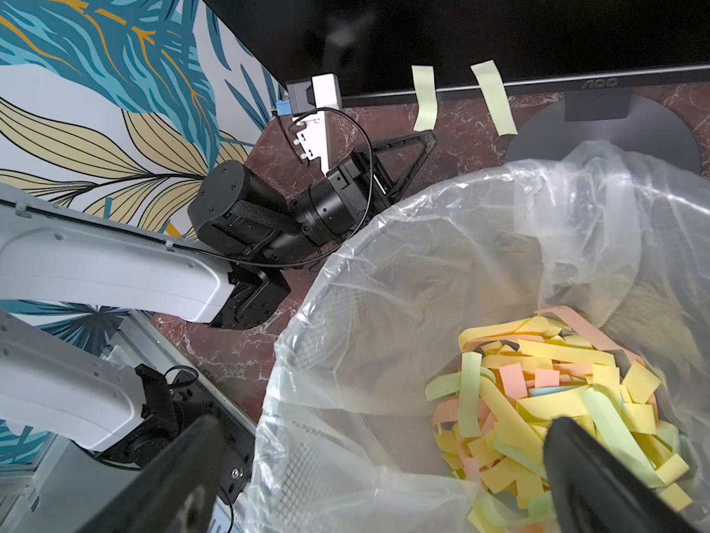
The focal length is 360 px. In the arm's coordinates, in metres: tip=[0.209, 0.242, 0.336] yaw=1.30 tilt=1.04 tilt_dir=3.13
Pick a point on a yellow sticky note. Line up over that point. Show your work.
Yellow sticky note: pixel (641, 383)
Where the gripper would land: (507, 446)
Gap right in the picture ≈ 0.106 m
Gap up in the picture ≈ 0.039 m
Picture right, in the arm's axes = (cos(yaw), sin(yaw)) = (cos(1.30), sin(1.30)) = (0.267, 0.964)
Picture up, in the arm's axes = (-sin(yaw), cos(yaw)) = (-0.964, 0.267)
Move = gap right × picture right + gap up × picture up = 0.106 × (0.267, 0.964) + 0.039 × (-0.964, 0.267) = (-0.009, 0.113) m
Goal = tip + move = (0.209, 0.242) + (-0.009, 0.113) = (0.200, 0.355) m
Distance to move = √((-0.009)² + 0.113²) = 0.113 m
Already lined up (within 0.02 m)? 0.113 ≥ 0.02, so no
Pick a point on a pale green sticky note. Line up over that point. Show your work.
Pale green sticky note: pixel (488, 77)
Where the gripper would land: (507, 446)
Gap right in the picture ≈ 0.042 m (measured parallel to the ground, though from here the point appears left of the landing spot)
Gap up in the picture ≈ 0.244 m
Picture right, in the arm's axes = (cos(yaw), sin(yaw)) = (cos(1.30), sin(1.30)) = (0.267, 0.964)
Picture up, in the arm's axes = (-sin(yaw), cos(yaw)) = (-0.964, 0.267)
Move = gap right × picture right + gap up × picture up = 0.042 × (0.267, 0.964) + 0.244 × (-0.964, 0.267) = (-0.224, 0.106) m
Goal = tip + move = (0.209, 0.242) + (-0.224, 0.106) = (-0.015, 0.348) m
Distance to move = √((-0.224)² + 0.106²) = 0.248 m
Already lined up (within 0.02 m)? 0.248 ≥ 0.02, so no
